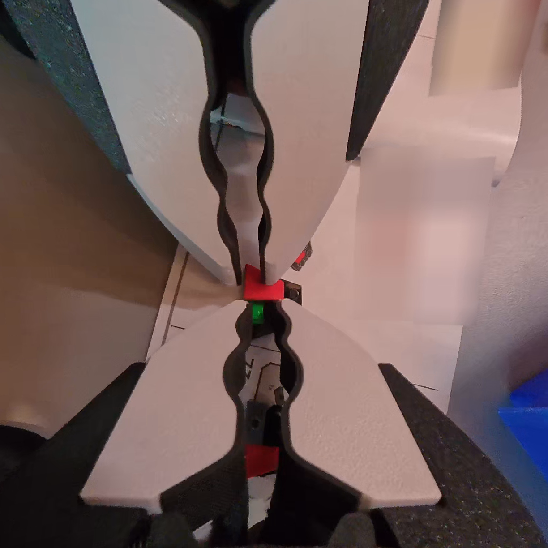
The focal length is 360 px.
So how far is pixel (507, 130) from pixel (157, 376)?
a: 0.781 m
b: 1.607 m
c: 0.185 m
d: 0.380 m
c

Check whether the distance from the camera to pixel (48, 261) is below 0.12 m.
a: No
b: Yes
a

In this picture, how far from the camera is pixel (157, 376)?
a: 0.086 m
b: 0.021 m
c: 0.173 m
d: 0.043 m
a

